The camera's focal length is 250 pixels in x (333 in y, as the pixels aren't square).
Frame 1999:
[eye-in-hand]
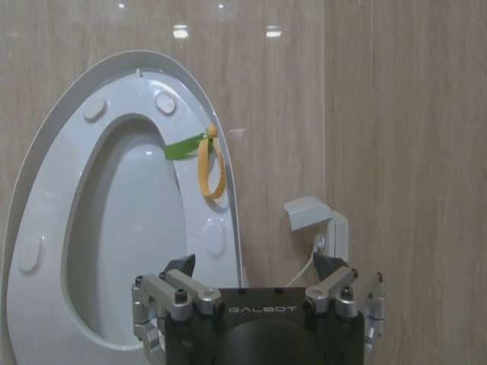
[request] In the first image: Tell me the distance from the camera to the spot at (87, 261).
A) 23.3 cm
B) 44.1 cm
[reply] B
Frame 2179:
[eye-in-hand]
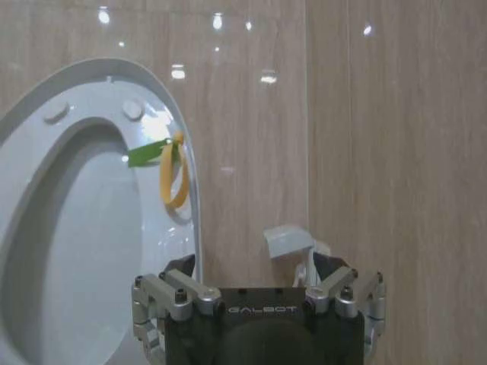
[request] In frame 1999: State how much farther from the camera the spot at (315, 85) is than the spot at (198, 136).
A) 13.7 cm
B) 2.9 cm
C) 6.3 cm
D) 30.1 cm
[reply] D
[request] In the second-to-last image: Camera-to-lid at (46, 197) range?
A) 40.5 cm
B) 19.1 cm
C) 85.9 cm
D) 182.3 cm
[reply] A
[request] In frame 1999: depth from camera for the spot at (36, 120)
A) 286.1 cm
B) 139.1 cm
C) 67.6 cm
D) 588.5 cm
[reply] C
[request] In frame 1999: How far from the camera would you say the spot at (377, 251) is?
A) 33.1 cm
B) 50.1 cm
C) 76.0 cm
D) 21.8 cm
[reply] B
